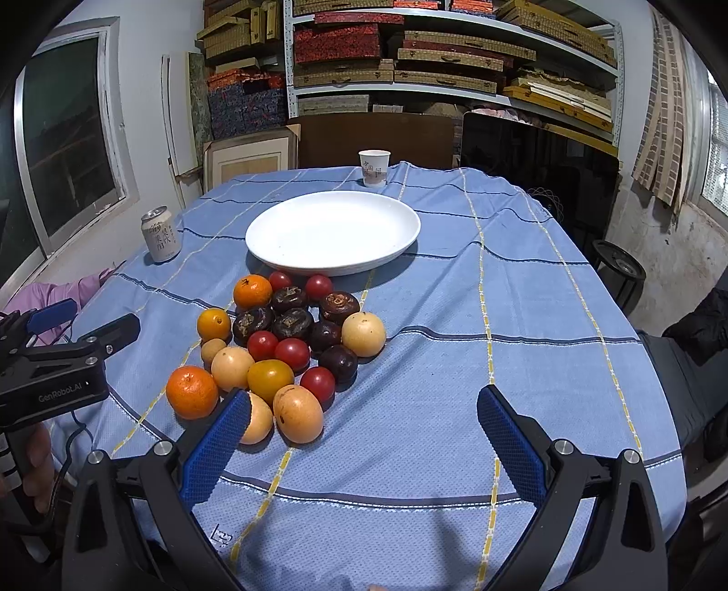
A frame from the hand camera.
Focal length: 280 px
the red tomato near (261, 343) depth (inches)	9
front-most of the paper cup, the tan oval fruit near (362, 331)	tan oval fruit
